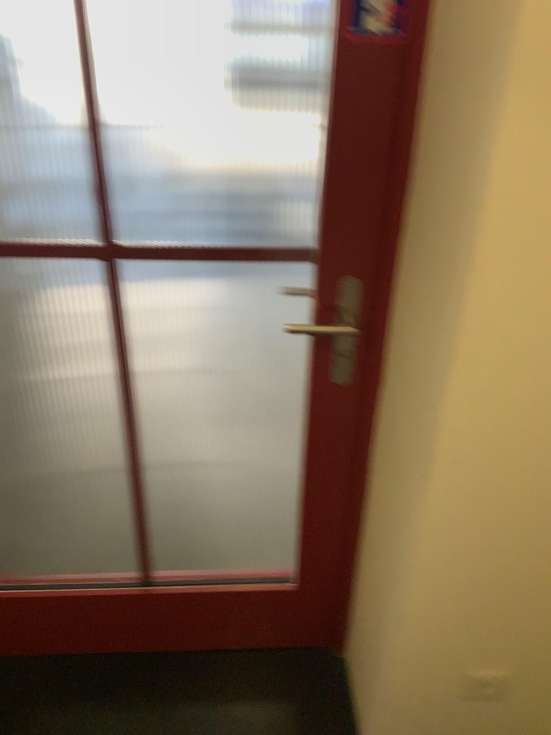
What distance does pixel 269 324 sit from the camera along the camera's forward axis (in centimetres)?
326

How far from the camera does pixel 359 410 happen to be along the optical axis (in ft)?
4.12

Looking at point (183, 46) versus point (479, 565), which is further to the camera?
point (479, 565)

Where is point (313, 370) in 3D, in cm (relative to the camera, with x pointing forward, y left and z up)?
(125, -7, -1)

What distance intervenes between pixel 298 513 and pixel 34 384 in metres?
1.73

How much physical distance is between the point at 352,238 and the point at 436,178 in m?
0.25

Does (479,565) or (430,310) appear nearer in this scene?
(430,310)

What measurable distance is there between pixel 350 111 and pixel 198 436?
168 centimetres

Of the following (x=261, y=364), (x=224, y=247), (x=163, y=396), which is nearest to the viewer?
(x=224, y=247)

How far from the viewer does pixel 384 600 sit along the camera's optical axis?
3.71ft

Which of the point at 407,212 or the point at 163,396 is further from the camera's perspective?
the point at 163,396

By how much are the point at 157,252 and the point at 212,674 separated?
3.62ft

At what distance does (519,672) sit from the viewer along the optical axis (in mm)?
1205

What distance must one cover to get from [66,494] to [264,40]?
65.9 inches

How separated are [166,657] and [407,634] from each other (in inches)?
30.6

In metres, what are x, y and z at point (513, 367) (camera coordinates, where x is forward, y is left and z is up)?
(0.83, -0.32, 0.00)

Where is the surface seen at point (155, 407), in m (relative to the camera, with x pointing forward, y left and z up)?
(2.63, 0.53, -0.18)

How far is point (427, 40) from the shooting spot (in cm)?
84

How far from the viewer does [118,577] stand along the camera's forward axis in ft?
5.09

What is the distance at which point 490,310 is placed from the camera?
779 millimetres

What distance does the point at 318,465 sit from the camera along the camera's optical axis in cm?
134

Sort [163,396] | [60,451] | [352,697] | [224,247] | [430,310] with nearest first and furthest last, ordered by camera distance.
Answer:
[430,310] → [224,247] → [352,697] → [60,451] → [163,396]

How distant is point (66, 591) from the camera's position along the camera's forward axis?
151cm
